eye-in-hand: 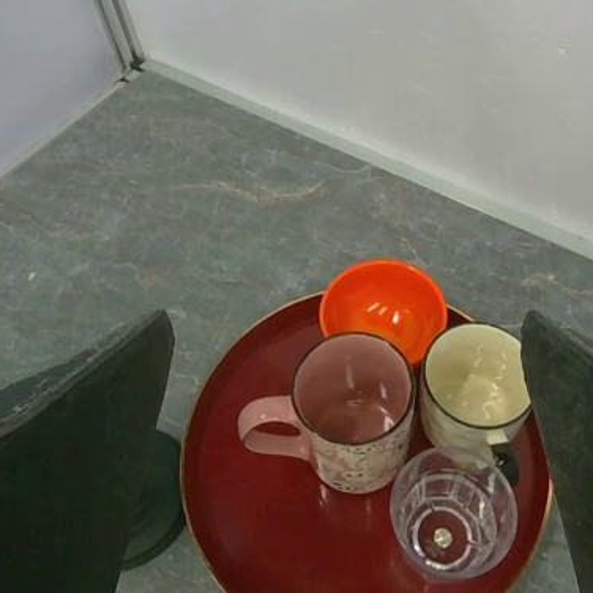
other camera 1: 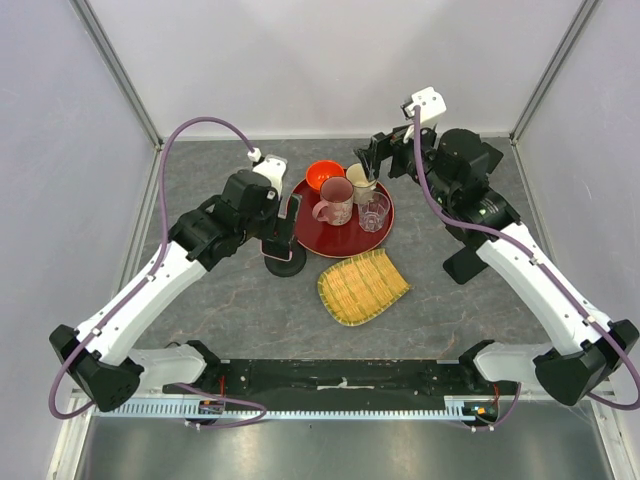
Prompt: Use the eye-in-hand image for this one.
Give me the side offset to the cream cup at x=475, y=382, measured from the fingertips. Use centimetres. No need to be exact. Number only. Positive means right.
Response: 11

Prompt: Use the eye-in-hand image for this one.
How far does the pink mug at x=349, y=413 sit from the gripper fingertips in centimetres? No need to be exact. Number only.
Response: 40

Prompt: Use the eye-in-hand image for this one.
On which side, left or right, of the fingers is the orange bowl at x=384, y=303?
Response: right

